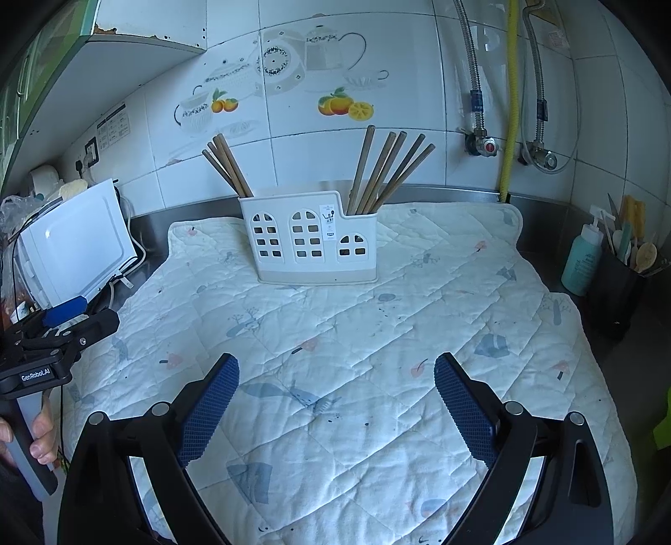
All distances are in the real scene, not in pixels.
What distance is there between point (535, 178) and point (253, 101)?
585 millimetres

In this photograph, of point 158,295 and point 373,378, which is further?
point 158,295

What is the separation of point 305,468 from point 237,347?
0.171 metres

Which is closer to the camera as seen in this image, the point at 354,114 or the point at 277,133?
the point at 354,114

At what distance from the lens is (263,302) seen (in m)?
0.365

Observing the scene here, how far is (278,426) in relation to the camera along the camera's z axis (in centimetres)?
20.6

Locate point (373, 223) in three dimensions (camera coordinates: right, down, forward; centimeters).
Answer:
(5.1, -8.2, 33.7)

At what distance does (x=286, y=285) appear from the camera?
15.59 inches

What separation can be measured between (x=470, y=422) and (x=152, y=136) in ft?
2.414

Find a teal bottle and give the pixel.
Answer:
[585,260]

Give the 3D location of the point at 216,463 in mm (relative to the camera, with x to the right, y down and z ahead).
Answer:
(-105, 158, 170)

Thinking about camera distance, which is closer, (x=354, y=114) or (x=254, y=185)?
(x=354, y=114)

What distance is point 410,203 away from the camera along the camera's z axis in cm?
43.7

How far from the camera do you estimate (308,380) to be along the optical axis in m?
0.247

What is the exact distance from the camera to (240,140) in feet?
1.436

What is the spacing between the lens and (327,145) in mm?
430

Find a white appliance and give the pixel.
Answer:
(76, 247)

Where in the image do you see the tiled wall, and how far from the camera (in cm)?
(465,171), 41.2 cm

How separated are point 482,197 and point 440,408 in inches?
15.30

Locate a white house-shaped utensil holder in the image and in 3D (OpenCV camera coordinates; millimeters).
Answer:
(313, 237), at (-30, -65, 350)

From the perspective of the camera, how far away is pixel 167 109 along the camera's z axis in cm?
39.4

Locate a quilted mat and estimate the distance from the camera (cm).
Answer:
[357, 336], 29.5 cm
